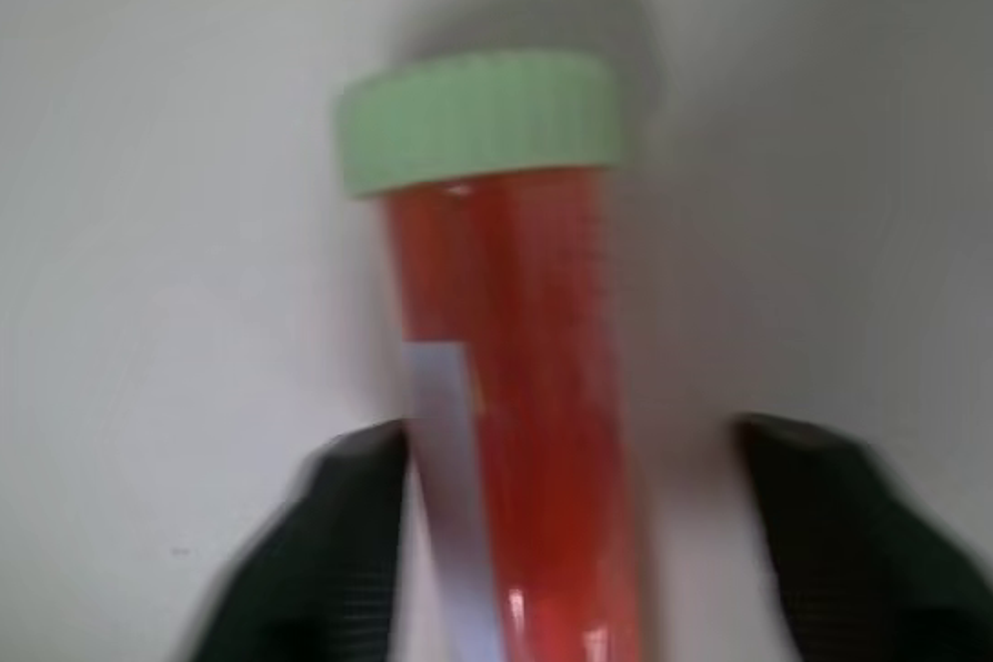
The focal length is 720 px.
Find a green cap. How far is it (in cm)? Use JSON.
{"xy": [442, 119], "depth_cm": 7.4}
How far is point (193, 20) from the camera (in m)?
0.097
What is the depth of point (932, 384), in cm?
10.3
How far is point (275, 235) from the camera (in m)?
0.104
